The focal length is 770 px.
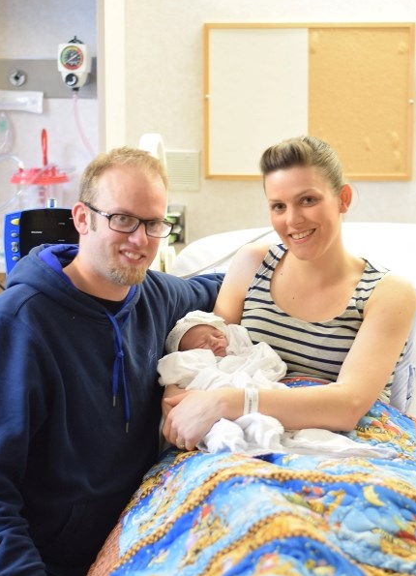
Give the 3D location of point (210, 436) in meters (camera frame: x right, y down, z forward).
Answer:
(0.00, 0.30, 1.58)

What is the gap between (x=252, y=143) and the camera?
10.6ft

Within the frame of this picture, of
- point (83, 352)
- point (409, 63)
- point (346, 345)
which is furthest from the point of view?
point (409, 63)

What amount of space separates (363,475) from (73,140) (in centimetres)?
228

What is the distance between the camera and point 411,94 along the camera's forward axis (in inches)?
124

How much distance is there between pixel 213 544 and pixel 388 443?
575mm

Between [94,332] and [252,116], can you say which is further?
[252,116]

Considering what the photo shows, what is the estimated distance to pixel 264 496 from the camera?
4.15 feet

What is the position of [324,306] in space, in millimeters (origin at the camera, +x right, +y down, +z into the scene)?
(292, 46, 1919)

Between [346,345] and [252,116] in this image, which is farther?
[252,116]

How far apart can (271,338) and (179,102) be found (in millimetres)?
1594

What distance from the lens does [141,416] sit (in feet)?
5.63

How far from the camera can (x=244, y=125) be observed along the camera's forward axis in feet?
10.5

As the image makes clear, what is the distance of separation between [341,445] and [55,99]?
218cm

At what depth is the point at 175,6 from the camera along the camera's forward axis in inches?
125

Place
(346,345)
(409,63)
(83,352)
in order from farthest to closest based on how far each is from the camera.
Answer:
(409,63)
(346,345)
(83,352)

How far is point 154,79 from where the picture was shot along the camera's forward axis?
3220mm

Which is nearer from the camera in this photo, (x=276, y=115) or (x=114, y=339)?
(x=114, y=339)

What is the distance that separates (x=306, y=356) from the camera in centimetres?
190

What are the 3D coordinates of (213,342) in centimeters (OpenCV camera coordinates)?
(1, 13, 189)

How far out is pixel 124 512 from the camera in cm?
156

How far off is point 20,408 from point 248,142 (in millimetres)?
2073

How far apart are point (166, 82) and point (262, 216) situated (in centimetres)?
69
